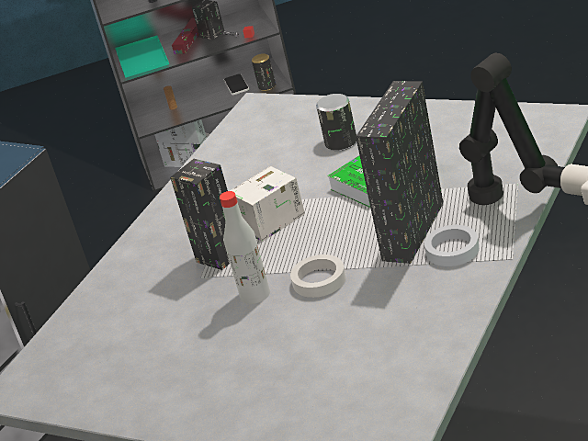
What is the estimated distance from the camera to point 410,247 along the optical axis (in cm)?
245.2

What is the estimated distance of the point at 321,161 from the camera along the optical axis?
9.357 feet

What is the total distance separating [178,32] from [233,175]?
1.97m

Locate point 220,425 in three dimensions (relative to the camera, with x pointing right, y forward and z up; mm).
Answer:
(-126, 2192, -351)

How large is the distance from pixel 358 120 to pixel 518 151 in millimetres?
595

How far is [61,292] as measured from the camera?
3657 millimetres

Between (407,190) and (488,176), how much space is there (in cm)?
21.8

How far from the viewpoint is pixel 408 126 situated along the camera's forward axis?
240.3cm

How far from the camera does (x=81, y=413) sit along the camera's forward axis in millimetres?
2296

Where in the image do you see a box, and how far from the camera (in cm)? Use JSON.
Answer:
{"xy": [269, 201], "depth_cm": 260.8}

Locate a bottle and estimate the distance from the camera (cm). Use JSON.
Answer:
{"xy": [243, 253], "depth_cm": 239.8}

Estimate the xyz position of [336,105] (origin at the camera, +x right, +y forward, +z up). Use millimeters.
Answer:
(94, 2819, 253)

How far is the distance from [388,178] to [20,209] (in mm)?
1440

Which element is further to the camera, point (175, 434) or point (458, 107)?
point (458, 107)

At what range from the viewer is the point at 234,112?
3129 millimetres

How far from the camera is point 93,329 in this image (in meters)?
2.50

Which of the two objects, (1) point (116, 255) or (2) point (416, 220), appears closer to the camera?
(2) point (416, 220)

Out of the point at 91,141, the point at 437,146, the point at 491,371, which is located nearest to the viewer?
the point at 437,146

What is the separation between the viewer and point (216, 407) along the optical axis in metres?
2.23
